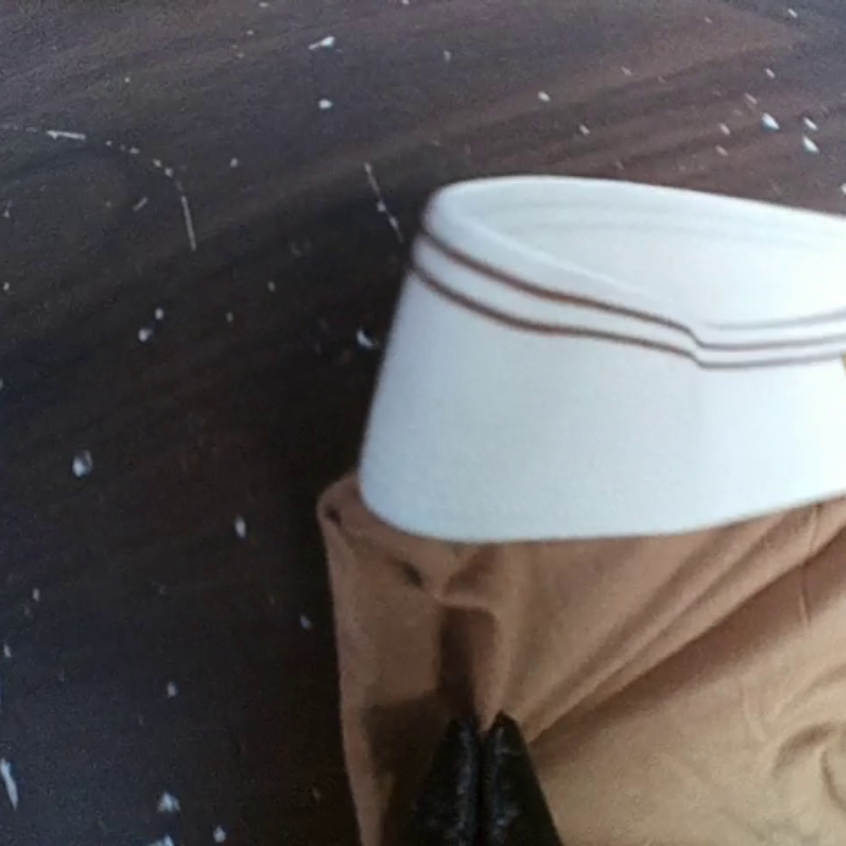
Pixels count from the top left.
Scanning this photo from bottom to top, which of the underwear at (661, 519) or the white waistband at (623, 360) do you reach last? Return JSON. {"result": "the white waistband"}
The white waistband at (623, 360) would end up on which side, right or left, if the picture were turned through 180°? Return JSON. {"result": "left"}
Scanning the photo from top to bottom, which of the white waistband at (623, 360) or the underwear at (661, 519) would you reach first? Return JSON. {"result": "the white waistband"}
